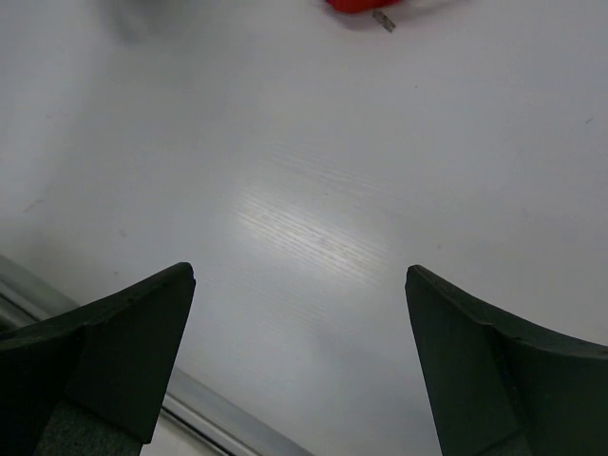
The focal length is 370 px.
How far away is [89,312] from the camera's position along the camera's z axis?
9.3 centimetres

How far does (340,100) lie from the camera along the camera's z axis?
35.7cm

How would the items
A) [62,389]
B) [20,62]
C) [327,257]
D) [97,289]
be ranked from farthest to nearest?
[20,62]
[97,289]
[327,257]
[62,389]

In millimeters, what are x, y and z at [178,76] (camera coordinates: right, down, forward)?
(-147, -163, 406)

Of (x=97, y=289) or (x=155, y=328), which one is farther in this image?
(x=97, y=289)

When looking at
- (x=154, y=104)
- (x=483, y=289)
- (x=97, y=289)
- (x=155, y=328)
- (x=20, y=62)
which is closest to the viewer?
(x=155, y=328)

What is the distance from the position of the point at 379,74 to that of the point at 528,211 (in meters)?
0.181

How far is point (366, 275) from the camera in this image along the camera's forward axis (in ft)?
1.036

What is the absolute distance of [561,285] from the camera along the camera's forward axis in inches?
11.11

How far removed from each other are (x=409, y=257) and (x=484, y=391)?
0.233 meters

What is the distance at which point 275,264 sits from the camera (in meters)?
0.335

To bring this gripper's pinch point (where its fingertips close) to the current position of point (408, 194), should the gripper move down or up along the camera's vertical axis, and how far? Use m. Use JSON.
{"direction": "up", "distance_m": 0.046}

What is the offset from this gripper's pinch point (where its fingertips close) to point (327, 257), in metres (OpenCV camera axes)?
(0.019, 0.009, 0.177)

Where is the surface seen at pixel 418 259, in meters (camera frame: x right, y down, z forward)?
(0.088, 0.029, 0.309)

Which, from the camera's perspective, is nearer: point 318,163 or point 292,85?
point 318,163

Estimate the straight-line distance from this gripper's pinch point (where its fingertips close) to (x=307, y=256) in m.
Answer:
0.181

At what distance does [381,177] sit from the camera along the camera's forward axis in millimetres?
331

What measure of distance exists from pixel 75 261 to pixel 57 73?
0.239 m

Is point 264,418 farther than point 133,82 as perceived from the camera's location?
No

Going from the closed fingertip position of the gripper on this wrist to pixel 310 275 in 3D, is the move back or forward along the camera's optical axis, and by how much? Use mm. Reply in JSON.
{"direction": "forward", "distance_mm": 177}

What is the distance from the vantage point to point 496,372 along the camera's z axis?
76 mm

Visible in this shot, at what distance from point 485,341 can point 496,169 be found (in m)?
0.268

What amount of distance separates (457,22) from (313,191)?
0.210m

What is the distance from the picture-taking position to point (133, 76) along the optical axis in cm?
42.0

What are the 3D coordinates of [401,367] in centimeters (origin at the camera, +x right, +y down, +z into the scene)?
(7.0, 11.2, 29.4)

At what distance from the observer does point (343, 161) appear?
34.3cm

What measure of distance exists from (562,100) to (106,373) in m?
0.372
